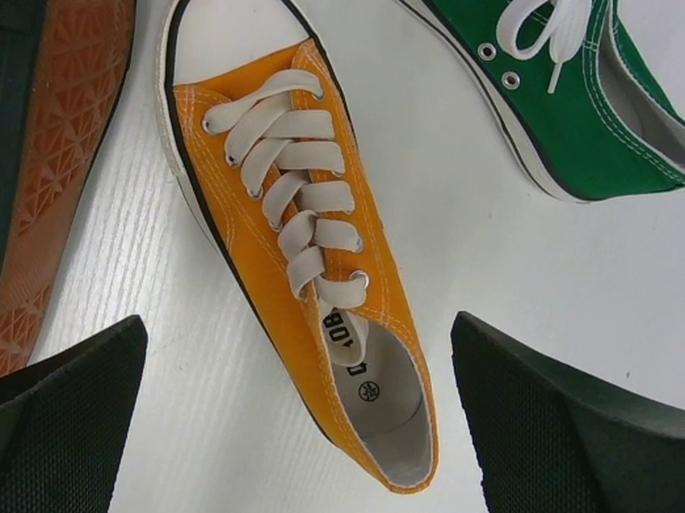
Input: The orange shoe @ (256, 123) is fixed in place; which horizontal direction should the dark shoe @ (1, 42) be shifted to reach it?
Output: Right
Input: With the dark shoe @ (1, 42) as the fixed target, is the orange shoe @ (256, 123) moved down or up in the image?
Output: Up
